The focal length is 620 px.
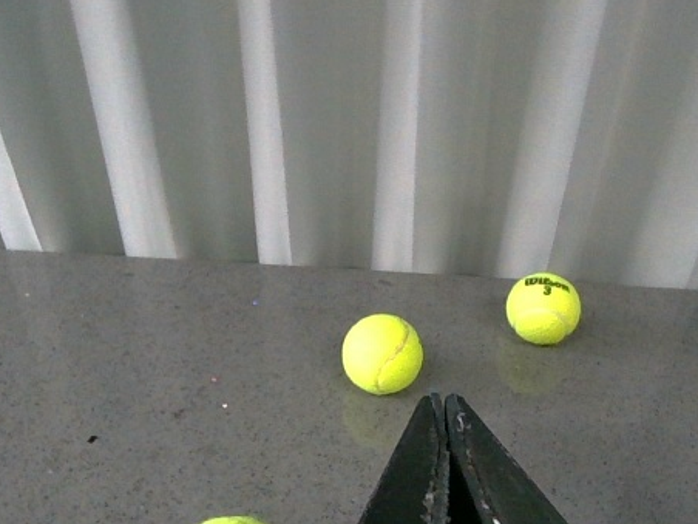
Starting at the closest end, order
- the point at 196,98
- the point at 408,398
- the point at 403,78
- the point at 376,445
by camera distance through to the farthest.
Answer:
1. the point at 376,445
2. the point at 408,398
3. the point at 403,78
4. the point at 196,98

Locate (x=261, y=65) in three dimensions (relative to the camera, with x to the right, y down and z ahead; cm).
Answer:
(-8.2, -18.5, 59.4)

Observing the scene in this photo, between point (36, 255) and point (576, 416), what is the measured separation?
60.5 centimetres

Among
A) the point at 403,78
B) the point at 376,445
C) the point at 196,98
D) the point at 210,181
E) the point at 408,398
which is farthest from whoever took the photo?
the point at 210,181

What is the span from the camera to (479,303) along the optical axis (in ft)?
2.145

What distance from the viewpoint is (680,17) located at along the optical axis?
1.858ft

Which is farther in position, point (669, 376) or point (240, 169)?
point (240, 169)

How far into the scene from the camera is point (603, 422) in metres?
0.493

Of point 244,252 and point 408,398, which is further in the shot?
point 244,252

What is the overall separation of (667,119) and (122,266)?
23.71 inches

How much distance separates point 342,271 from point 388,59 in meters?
0.236

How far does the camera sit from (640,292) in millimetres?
685

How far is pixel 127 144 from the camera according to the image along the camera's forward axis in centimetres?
64.4

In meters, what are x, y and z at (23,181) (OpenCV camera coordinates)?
(-0.345, -0.085, 0.671)

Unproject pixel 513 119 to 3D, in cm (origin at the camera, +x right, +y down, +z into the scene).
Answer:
(16.7, -14.4, 62.6)

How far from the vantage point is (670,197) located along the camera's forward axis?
2.121ft

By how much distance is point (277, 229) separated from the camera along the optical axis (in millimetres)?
683

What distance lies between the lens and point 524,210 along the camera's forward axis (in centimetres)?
66.3

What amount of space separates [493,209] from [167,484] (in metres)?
0.436

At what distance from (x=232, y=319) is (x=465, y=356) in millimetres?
231

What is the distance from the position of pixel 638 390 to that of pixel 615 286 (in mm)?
195

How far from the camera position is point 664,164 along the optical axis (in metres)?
0.635

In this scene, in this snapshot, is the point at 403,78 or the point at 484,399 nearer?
the point at 484,399
